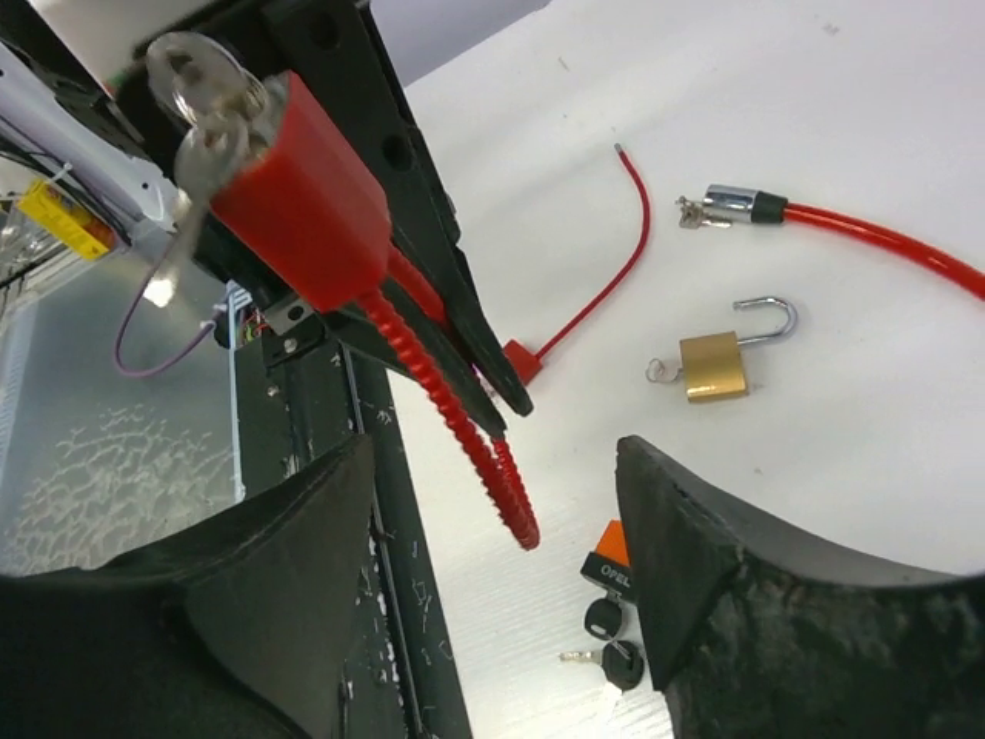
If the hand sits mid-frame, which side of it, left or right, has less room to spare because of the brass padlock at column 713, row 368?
Right.
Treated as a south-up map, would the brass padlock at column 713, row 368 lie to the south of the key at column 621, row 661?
Yes.
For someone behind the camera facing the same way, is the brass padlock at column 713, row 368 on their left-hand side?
No.
